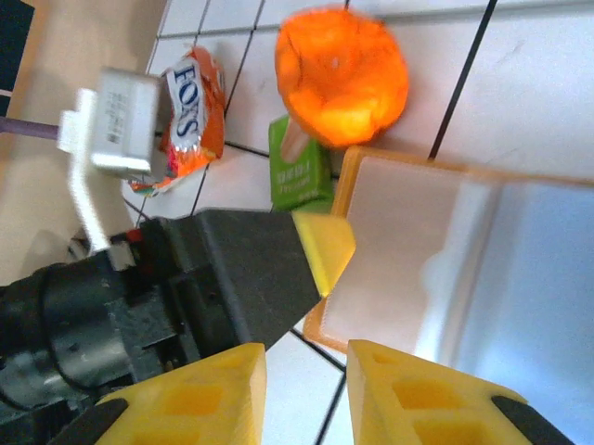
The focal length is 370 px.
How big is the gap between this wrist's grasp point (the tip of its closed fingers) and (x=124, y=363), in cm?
8.9

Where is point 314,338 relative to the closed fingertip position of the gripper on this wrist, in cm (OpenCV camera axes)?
(0.7, 2.5, 10.0)

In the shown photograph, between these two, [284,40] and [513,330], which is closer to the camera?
[513,330]

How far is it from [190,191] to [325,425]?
22.7cm

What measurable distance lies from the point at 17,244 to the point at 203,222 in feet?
1.682

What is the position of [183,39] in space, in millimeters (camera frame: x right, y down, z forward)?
(-126, -208, 403)

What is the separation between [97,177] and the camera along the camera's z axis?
0.483 feet

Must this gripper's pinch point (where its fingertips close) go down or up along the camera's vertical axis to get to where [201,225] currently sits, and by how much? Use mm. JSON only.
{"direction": "up", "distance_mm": 35}

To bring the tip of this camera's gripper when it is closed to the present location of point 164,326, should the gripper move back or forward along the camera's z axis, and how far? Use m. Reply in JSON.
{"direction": "forward", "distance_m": 0.031}

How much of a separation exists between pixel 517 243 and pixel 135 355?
15.5cm

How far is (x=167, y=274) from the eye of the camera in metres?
0.137

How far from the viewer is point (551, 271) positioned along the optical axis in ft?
0.467

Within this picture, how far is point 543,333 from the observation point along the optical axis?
0.454ft

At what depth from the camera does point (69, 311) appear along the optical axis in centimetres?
13.9

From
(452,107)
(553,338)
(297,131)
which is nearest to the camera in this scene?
(553,338)

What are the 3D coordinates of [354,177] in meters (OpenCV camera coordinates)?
(0.030, -0.026, 0.191)

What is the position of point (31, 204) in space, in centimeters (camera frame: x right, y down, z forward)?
(-36.4, -3.0, 49.8)

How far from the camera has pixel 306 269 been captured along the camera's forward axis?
0.459 feet

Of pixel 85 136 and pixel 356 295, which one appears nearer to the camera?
pixel 85 136

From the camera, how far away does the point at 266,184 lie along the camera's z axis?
270 millimetres

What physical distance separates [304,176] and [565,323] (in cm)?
14.6

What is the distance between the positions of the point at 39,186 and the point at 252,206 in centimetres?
39.1

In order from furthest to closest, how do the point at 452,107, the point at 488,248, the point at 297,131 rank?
1. the point at 297,131
2. the point at 452,107
3. the point at 488,248

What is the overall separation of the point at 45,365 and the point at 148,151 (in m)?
0.090

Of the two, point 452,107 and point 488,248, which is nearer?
point 488,248

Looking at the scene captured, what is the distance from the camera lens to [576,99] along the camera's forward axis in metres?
0.150

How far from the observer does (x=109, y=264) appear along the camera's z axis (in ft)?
0.416
